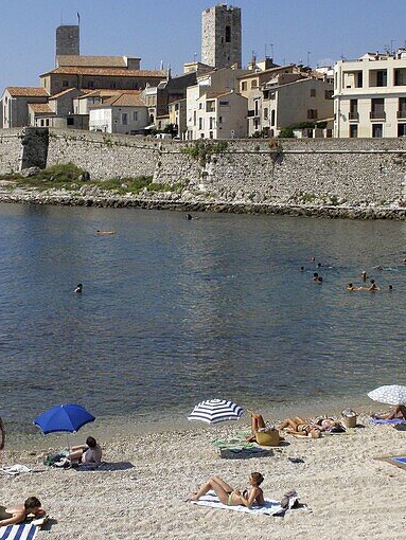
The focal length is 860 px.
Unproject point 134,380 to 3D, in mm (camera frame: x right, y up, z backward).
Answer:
(-1666, -2655, -20598)

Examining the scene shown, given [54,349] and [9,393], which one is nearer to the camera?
[9,393]

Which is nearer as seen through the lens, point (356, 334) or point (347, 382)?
point (347, 382)

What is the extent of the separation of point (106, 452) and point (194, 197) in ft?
174

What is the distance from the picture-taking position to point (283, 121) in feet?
231

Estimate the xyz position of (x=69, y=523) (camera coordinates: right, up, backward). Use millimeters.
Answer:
(-1762, -3335, -11272)

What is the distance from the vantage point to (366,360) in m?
22.7

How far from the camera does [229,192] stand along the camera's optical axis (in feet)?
218

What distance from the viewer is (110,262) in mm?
39973

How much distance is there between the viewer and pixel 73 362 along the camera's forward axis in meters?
22.1

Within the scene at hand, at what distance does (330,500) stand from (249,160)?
178 ft

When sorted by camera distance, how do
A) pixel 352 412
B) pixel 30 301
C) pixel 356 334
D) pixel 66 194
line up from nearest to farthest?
pixel 352 412 → pixel 356 334 → pixel 30 301 → pixel 66 194

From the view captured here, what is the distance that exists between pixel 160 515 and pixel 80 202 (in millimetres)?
62090

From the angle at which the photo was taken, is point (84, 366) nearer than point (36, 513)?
No

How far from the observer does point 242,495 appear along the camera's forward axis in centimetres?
1227

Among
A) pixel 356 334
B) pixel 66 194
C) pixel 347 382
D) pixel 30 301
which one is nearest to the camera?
pixel 347 382

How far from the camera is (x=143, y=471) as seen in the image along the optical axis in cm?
1397

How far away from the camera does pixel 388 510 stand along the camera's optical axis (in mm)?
11991

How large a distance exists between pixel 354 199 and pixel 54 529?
51135 mm

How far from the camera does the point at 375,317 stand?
92.1 ft

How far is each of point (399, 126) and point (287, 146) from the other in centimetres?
792

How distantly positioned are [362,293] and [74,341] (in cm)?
1199

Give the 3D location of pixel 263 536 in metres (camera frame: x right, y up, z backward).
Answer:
(0.74, -3.34, -10.99)
